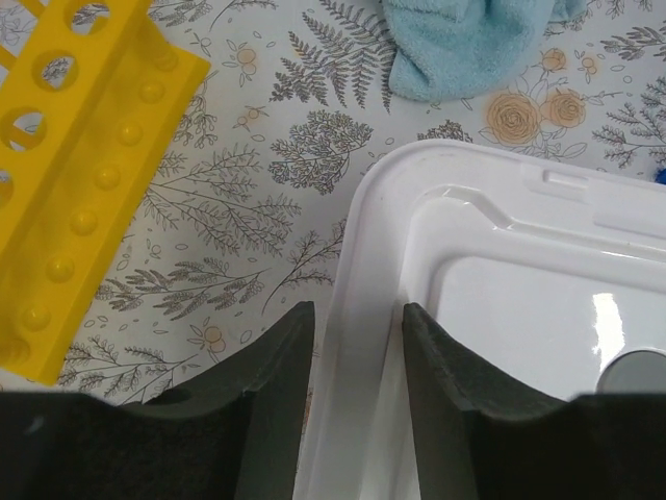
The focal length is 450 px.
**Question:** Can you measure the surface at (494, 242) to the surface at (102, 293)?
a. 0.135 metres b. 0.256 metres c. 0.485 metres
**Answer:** b

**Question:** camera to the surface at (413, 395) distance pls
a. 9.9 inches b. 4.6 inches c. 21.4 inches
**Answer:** b

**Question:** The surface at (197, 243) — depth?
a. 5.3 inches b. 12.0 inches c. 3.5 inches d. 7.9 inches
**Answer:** b

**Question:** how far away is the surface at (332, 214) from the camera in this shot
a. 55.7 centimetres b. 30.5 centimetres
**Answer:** b

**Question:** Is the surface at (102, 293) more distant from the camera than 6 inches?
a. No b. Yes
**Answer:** b

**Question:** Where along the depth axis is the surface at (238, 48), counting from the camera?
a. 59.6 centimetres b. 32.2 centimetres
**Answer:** b

